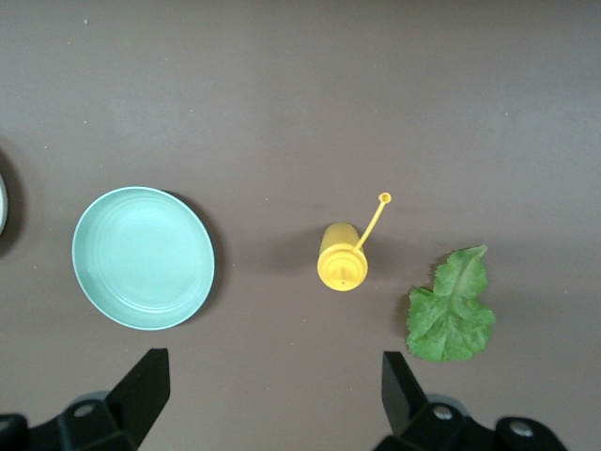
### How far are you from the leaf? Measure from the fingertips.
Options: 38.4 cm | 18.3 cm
38.4 cm

